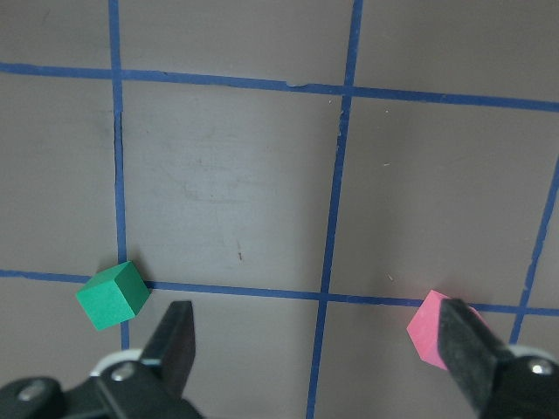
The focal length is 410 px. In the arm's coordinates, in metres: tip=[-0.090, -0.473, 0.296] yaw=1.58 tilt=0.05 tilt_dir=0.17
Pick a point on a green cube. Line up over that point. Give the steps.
Green cube: pixel (111, 298)
Where the gripper would land: (300, 173)
Gap right in the image ≈ -0.203 m
Gap up in the image ≈ -0.123 m
Image right, in the arm's axes = (cos(yaw), sin(yaw)) = (cos(1.58), sin(1.58)) = (-0.009, 1.000)
Image up, in the arm's axes = (-sin(yaw), cos(yaw)) = (-1.000, -0.009)
Move = gap right · image right + gap up · image up = -0.203 · (-0.009, 1.000) + (-0.123) · (-1.000, -0.009) = (0.125, -0.202) m
New position = tip + move = (-0.090, -0.473) + (0.125, -0.202) = (0.035, -0.675) m
Distance to move = √(0.125² + (-0.202)²) = 0.238 m
Lined up before moving (within 0.02 m)? 0.238 ≥ 0.02, so no
